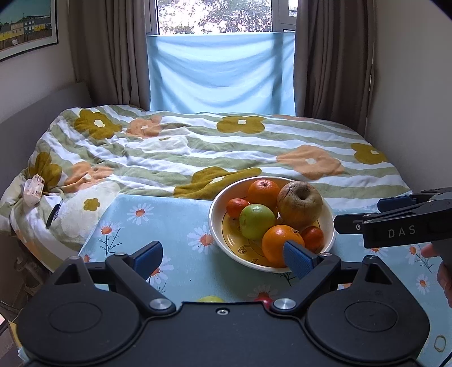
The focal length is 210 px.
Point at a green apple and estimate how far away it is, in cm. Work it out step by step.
Location: (256, 218)
Edges: (242, 234), (267, 207)
Apparent size = √((267 − 242)² + (234 − 207)²) = 37 px
Real size ≈ 5.3 cm
Distance from the camera = focal length × real size ÷ apparent size = 210 × 5.3 ÷ 37 = 30.1 cm
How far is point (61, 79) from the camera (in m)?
1.04
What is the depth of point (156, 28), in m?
1.15
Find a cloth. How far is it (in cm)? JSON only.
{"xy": [112, 43], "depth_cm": 106.1}
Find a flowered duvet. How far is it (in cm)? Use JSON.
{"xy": [96, 154], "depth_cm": 93.2}
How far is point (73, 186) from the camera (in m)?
0.75
